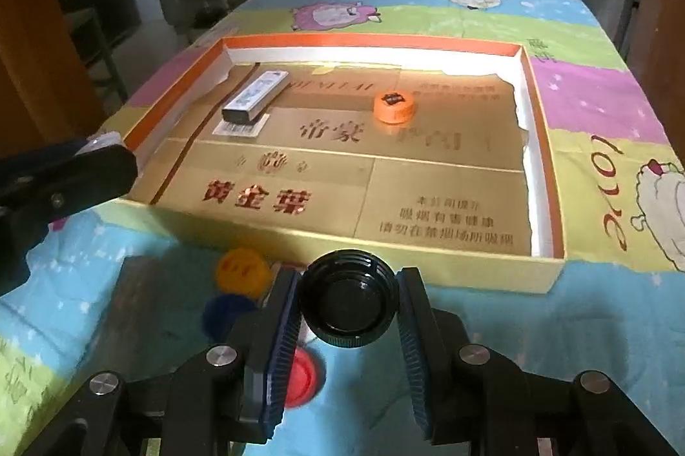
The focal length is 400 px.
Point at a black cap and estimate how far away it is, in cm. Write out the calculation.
Location: (346, 291)
Edges: (348, 249), (348, 347)
Size in the image = 347 - 249 = 98 px
True size ≈ 3.0 cm
Depth = focal length × true size / size in the image = 400 × 3.0 / 98 = 12.2 cm
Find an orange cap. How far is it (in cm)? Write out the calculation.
Location: (392, 108)
Edges: (373, 107), (415, 107)
Size in the image = 415 - 373 = 42 px
True size ≈ 3.1 cm
Depth = focal length × true size / size in the image = 400 × 3.1 / 42 = 29.5 cm
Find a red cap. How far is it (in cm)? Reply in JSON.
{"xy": [303, 384], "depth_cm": 16.1}
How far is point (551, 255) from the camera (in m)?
0.184
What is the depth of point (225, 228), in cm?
20.7
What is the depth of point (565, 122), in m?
0.288
